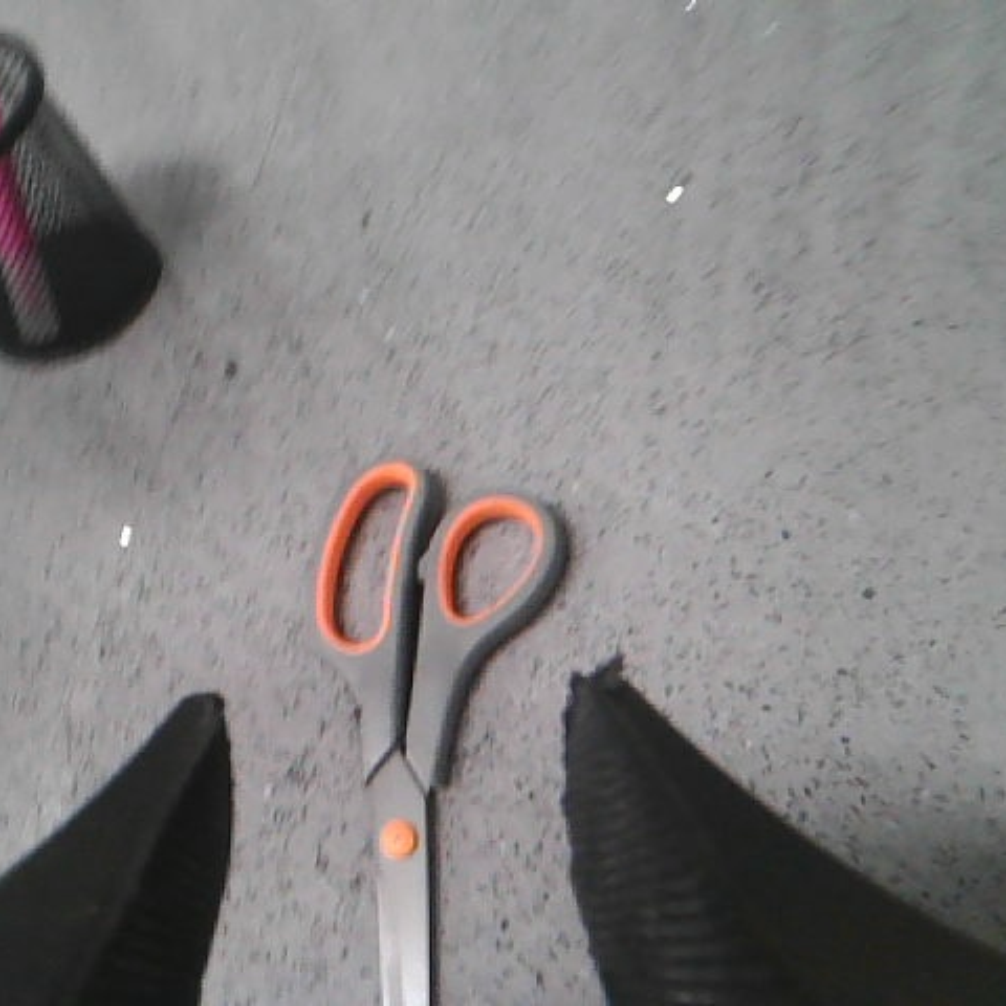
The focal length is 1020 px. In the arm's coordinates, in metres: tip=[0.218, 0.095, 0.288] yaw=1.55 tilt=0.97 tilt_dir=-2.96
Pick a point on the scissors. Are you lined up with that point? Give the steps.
Scissors: at (411, 671)
Spot straight below the gripper: (608, 965)
Gap right in the picture ≈ -0.046 m
Gap up in the picture ≈ 0.080 m
Picture right, in the arm's axes = (cos(yaw), sin(yaw)) = (cos(1.55), sin(1.55)) = (0.021, 1.000)
Picture up, in the arm's axes = (-sin(yaw), cos(yaw)) = (-1.000, 0.021)
Move = gap right × picture right + gap up × picture up = -0.046 × (0.021, 1.000) + 0.080 × (-1.000, 0.021) = (-0.081, -0.044) m
Goal = tip + move = (0.218, 0.095) + (-0.081, -0.044) = (0.137, 0.051) m
Distance to move = √((-0.081)² + (-0.044)²) = 0.092 m
Lined up (within 0.02 m)? 0.092 ≥ 0.02, so no
